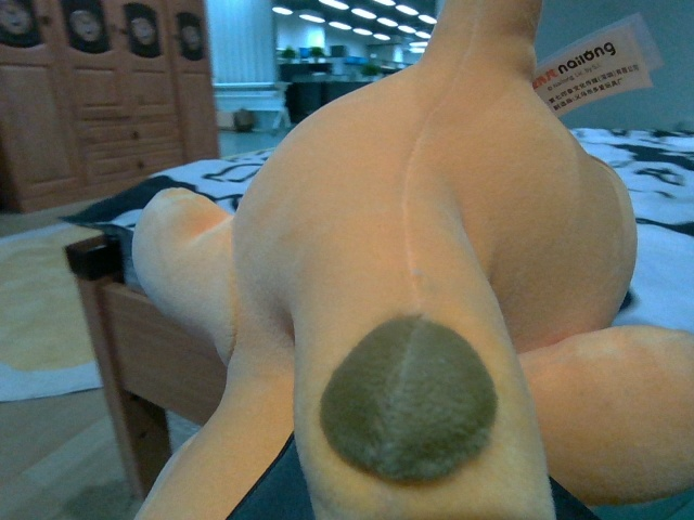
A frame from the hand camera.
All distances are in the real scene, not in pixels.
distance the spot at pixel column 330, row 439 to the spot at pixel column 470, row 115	0.09 meters.
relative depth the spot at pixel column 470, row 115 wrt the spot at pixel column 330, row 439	0.05 meters.
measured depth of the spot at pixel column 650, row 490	0.10 meters.
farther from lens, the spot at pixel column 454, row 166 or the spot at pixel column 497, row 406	The spot at pixel column 454, row 166.
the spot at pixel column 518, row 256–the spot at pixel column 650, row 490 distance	0.06 meters.
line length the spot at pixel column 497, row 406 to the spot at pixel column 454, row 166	0.06 meters.
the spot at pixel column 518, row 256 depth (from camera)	0.11 meters.
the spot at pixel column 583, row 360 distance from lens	0.10 meters.
